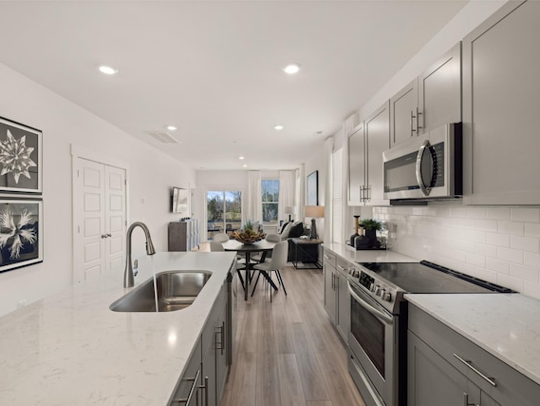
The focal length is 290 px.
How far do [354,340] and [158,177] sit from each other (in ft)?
18.1

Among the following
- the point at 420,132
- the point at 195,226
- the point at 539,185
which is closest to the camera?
the point at 539,185

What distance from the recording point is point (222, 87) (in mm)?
2991

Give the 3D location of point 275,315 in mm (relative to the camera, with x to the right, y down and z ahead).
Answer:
(67, 1414, 3643)

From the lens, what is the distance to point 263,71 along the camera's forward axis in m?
2.63

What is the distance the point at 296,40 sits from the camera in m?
2.13

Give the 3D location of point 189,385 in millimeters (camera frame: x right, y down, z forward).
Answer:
(-281, 633, 992)

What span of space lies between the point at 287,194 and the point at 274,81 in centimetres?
764

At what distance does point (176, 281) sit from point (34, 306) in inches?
33.3

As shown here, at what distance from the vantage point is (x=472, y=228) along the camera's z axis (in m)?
1.84

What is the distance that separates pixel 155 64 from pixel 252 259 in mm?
3922

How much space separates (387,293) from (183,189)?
7.49 meters

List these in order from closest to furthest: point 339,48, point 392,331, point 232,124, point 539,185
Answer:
point 539,185, point 392,331, point 339,48, point 232,124

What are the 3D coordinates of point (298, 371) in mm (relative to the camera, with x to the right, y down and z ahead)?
(237, 1418, 2441)

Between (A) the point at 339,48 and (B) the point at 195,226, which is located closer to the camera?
(A) the point at 339,48

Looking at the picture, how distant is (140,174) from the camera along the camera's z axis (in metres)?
5.51

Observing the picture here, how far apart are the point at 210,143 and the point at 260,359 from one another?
418 cm

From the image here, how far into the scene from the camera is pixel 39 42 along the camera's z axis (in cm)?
212

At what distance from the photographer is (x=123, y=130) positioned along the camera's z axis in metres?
4.72

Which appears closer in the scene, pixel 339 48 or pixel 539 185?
pixel 539 185

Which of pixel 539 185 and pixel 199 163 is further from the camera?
pixel 199 163

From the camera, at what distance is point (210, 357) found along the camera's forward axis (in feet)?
4.69

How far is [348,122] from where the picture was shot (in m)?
3.97
